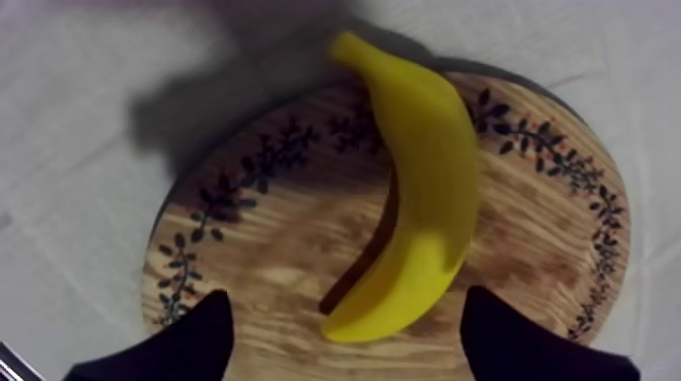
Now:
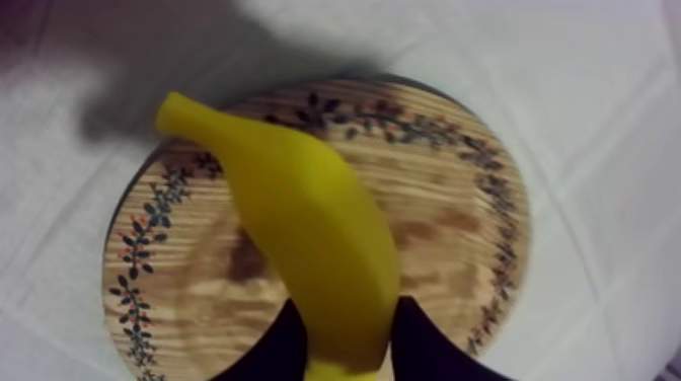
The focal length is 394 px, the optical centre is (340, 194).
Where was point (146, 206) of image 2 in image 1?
[245, 160]
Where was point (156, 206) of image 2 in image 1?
[258, 163]
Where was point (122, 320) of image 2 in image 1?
[161, 284]
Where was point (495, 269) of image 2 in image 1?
[570, 327]
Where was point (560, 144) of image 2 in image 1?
[664, 219]
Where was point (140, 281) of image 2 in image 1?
[201, 246]
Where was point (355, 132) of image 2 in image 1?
[510, 147]
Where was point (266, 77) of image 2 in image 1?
[436, 53]
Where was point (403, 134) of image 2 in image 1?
[552, 165]
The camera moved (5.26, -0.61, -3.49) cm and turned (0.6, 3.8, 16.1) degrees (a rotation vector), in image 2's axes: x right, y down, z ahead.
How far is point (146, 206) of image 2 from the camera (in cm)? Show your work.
Same point in image 1: (245, 160)
Lens distortion: too large to triangulate
Depth ≈ 19.8 cm
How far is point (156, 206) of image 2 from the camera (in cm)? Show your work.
Same point in image 1: (258, 163)
Lens distortion: too large to triangulate
Depth ≈ 20.0 cm
